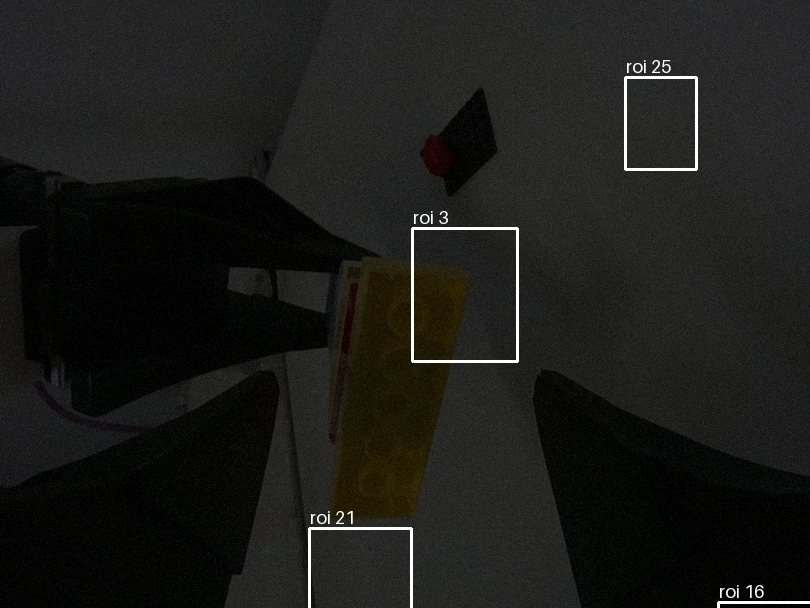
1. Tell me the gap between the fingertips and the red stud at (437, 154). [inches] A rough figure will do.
8 inches
